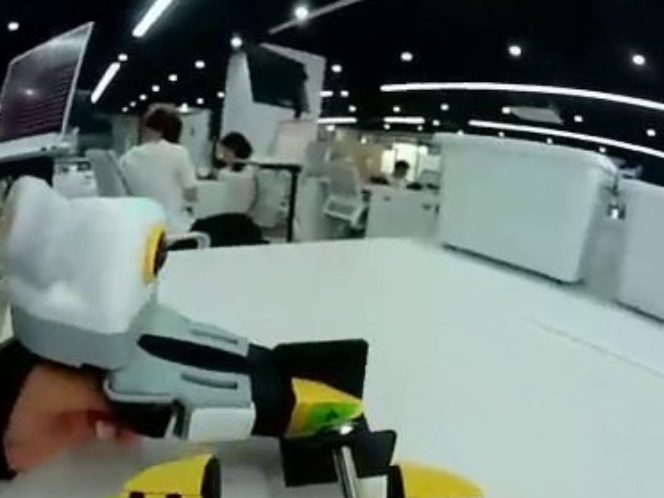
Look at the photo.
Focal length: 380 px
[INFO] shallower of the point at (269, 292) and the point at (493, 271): The point at (269, 292).
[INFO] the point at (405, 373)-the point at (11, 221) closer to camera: The point at (11, 221).
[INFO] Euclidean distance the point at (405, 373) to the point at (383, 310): 14.3 centimetres.
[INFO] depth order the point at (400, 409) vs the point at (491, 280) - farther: The point at (491, 280).
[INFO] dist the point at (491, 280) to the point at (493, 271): 8.5 centimetres.
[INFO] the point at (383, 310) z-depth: 44.3 centimetres.
